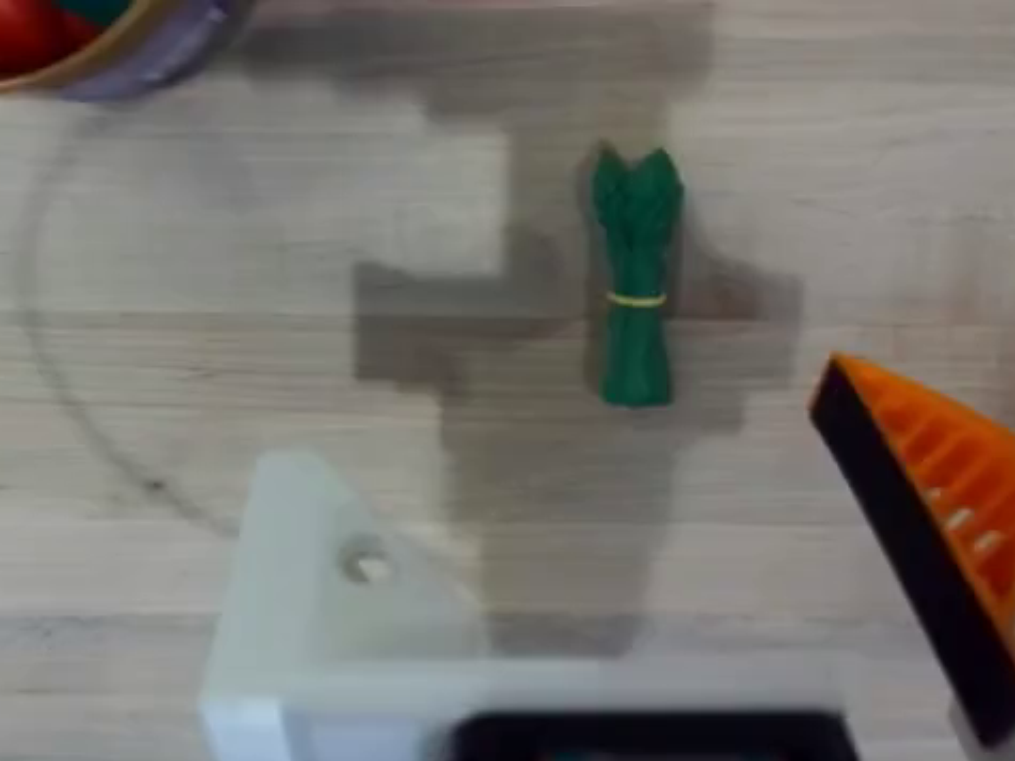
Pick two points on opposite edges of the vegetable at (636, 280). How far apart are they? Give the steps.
Actual span ≈ 9.6 cm
Edges: (636, 161), (636, 407)
Span in pixels = 407 - 161 = 246 px
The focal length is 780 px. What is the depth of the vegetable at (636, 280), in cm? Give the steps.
Depth = focal length * actual span / span in pixels = 780 * 9.6 / 246 = 30.4 cm
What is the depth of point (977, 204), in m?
0.32
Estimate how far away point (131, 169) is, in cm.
31.0
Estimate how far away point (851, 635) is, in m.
0.35
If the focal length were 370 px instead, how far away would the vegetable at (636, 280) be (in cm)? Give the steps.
Depth = focal length * actual span / span in pixels = 370 * 9.6 / 246 = 14.4 cm
